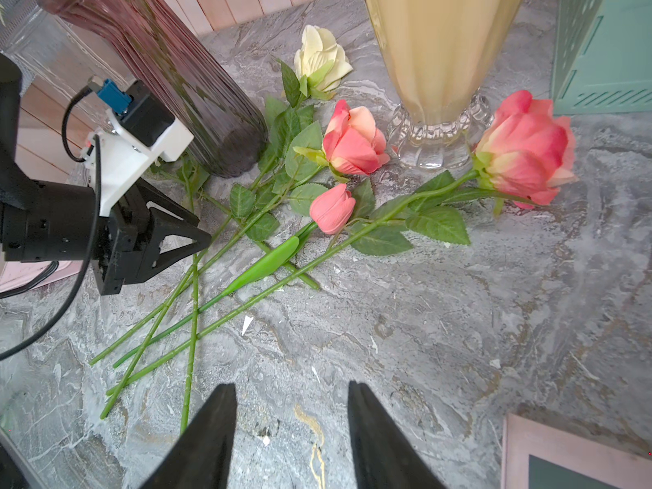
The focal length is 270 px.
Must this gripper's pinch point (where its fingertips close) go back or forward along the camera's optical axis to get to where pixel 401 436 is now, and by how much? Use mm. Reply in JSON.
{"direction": "back", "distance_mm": 24}

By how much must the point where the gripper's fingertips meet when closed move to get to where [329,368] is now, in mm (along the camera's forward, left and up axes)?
(142, -13, -50)

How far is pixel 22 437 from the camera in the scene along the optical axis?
31.3cm

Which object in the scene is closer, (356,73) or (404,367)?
(404,367)

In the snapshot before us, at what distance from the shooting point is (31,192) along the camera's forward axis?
0.159 meters

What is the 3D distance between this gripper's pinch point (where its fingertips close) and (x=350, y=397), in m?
0.019

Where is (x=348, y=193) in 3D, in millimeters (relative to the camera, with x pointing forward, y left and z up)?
(277, -20, 48)

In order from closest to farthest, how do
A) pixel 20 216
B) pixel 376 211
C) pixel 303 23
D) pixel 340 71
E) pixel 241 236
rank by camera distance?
pixel 20 216
pixel 376 211
pixel 241 236
pixel 340 71
pixel 303 23

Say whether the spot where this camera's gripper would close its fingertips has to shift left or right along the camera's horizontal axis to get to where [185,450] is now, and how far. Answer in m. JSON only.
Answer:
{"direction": "left", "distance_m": 0.022}

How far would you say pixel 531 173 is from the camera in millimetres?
199

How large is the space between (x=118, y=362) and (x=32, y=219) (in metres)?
0.213

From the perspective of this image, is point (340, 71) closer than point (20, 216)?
No

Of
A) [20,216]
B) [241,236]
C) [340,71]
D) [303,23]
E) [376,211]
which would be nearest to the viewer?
[20,216]

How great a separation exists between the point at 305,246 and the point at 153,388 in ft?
0.729

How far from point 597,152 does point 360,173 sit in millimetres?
181

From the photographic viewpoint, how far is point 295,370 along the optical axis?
24.5 centimetres

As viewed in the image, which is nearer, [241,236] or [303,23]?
[241,236]

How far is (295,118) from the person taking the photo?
0.338m

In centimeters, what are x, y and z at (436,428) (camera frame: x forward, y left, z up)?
(20.3, -7.5, -12.0)

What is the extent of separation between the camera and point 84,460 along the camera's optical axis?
0.274 metres

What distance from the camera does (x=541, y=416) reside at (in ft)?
0.629

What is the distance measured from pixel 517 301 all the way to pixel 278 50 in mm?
459

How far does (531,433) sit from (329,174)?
0.256m

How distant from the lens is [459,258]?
0.240 m

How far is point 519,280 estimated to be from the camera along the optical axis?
8.76 inches

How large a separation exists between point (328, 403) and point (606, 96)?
30.9 cm

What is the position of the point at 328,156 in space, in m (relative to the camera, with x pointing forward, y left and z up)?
(0.268, -0.001, 0.080)
